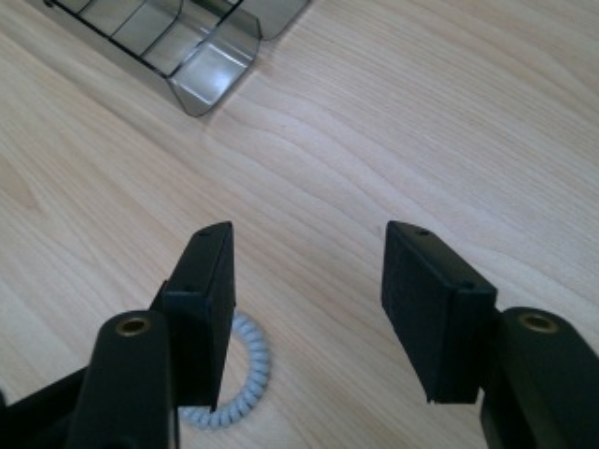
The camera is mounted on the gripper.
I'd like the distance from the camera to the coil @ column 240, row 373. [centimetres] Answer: I'd say 18.4 centimetres.
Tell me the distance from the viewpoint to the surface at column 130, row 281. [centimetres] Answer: I'd estimate 20.0 centimetres.
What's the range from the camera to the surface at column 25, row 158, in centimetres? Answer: Close to 22.4 centimetres.
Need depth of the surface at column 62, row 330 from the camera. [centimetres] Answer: Maybe 19.4 centimetres.
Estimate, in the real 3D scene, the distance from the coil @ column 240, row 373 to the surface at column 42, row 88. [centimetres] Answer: 20.6 centimetres
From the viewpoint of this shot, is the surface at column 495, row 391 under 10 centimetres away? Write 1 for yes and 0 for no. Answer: 1
